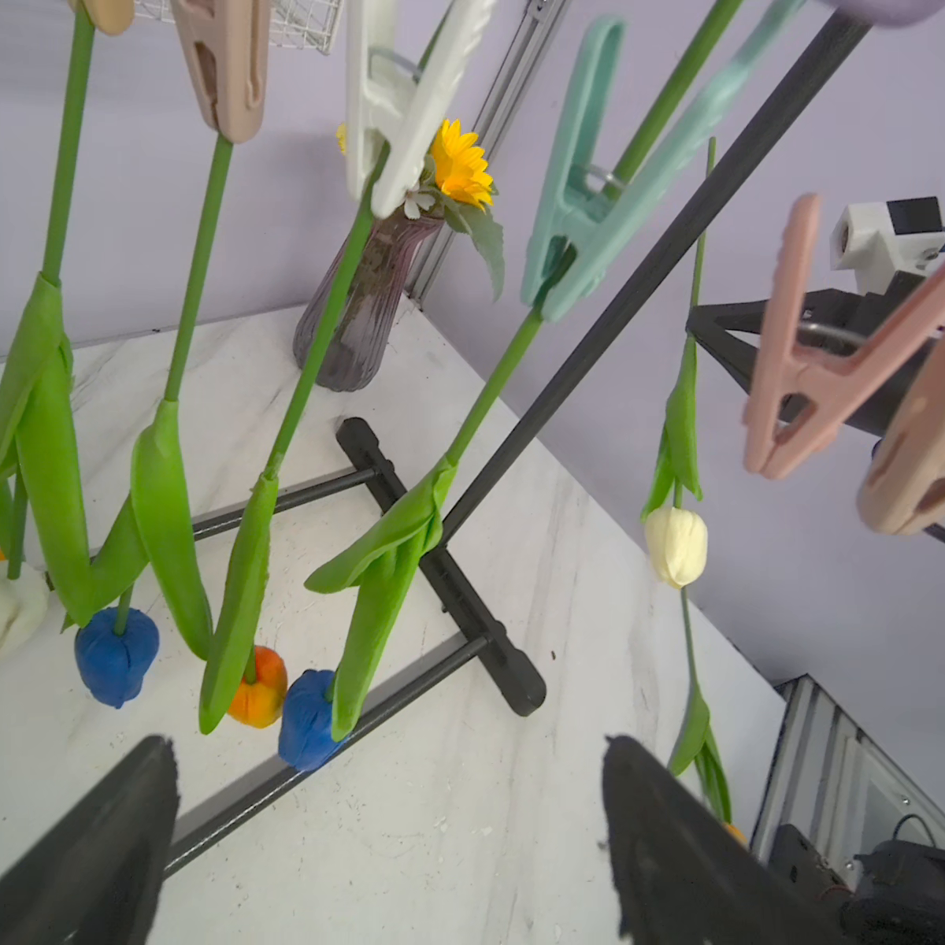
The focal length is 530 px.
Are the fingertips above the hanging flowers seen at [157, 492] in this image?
no
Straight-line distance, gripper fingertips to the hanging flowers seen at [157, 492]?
~158 mm
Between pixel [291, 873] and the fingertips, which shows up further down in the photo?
pixel [291, 873]
